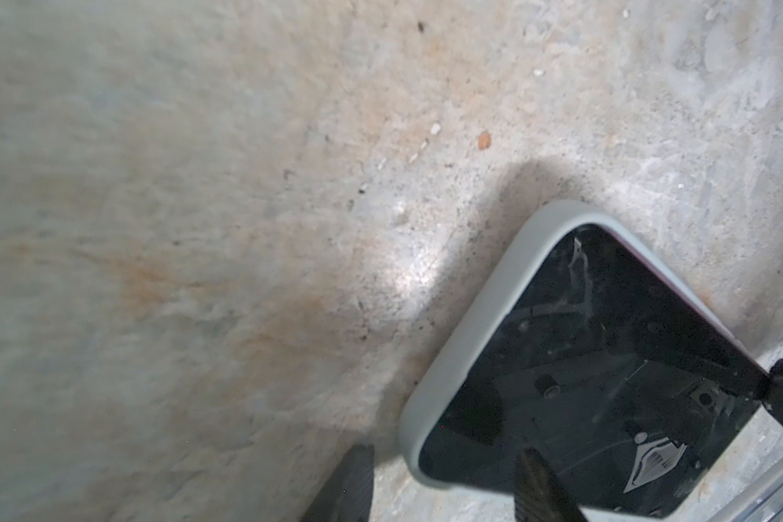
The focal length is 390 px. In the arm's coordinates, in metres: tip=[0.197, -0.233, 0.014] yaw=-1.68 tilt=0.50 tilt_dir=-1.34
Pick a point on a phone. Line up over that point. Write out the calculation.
Phone: at (588, 366)
Going straight down, the gripper lands at: (439, 464)
Error right in the image ≈ 0.045 m
Error up in the image ≈ 0.013 m
Image right, in the arm's axes = (cos(yaw), sin(yaw)) = (cos(-1.68), sin(-1.68)) = (-0.109, -0.994)
Image up, in the arm's axes = (-sin(yaw), cos(yaw)) = (0.994, -0.109)
Move = error right · image right + error up · image up = 0.045 · (-0.109, -0.994) + 0.013 · (0.994, -0.109) = (0.008, -0.046) m
Target = tip + move = (0.197, -0.233) + (0.008, -0.046) = (0.205, -0.279) m
Distance to move = √(0.008² + (-0.046)²) = 0.047 m
Lined up before the move (within 0.02 m)? 0.047 ≥ 0.02, so no
